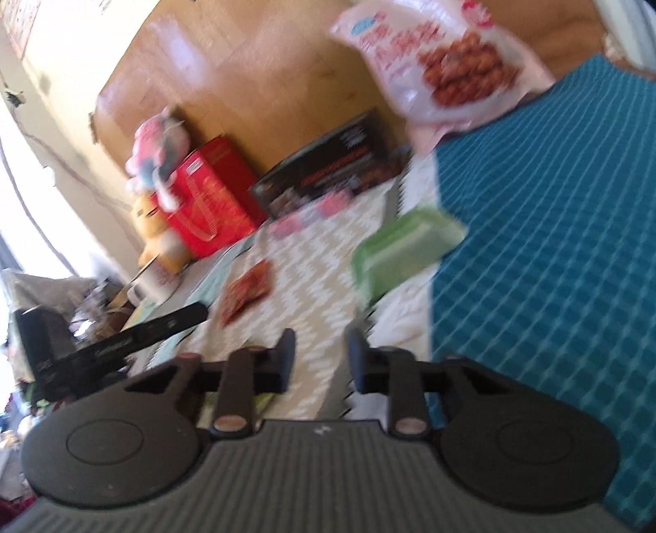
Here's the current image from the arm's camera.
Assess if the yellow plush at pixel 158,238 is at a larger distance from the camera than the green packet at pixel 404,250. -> Yes
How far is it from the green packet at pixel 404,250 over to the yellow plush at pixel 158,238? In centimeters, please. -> Approximately 63.8 cm.
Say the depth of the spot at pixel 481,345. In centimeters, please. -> Roughly 12.8 cm from the viewpoint.
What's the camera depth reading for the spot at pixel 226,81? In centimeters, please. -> I'd estimate 49.1 cm.
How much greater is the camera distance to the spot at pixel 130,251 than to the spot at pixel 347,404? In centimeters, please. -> The gap is 71.1 cm.
